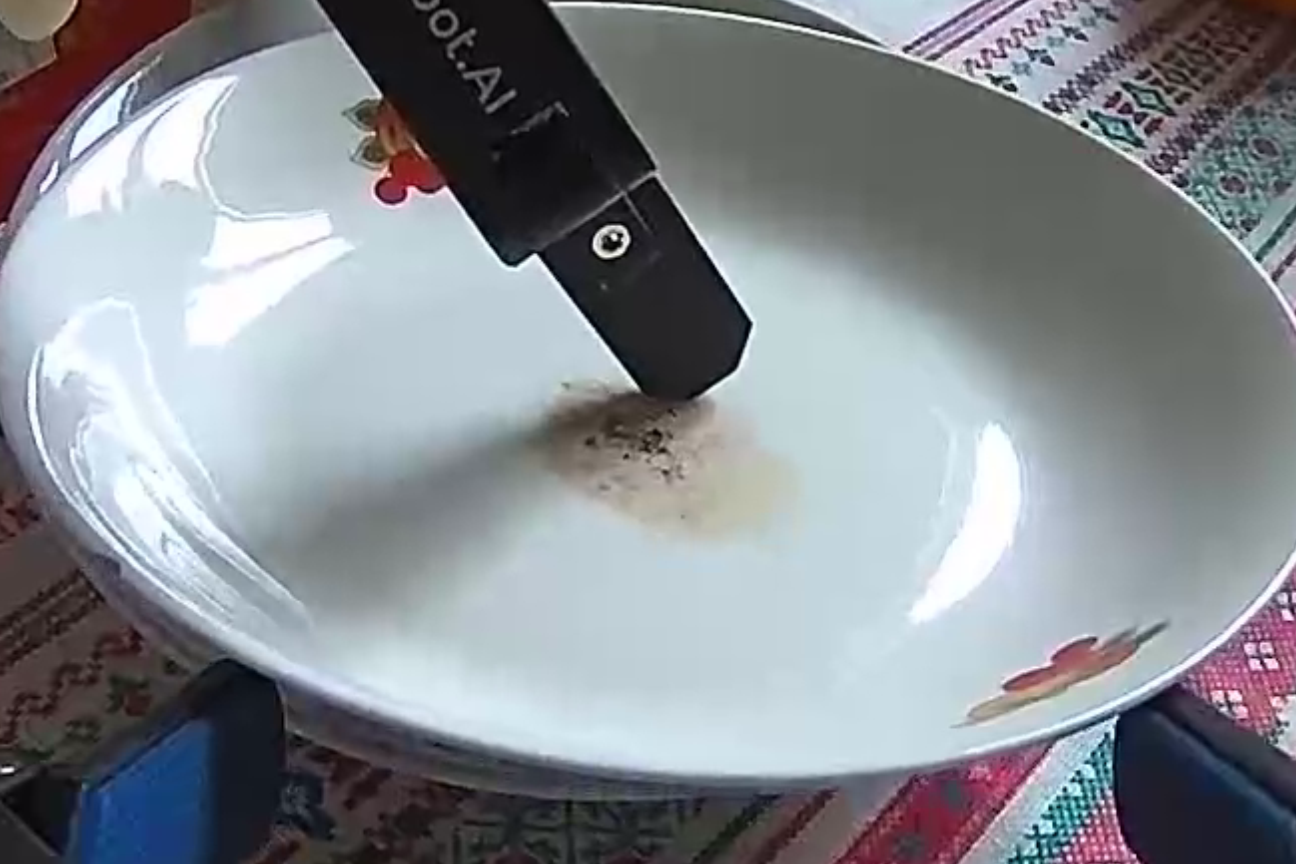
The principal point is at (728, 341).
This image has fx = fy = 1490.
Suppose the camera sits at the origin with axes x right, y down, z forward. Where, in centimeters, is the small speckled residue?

-0.1, 1.5, 17.8

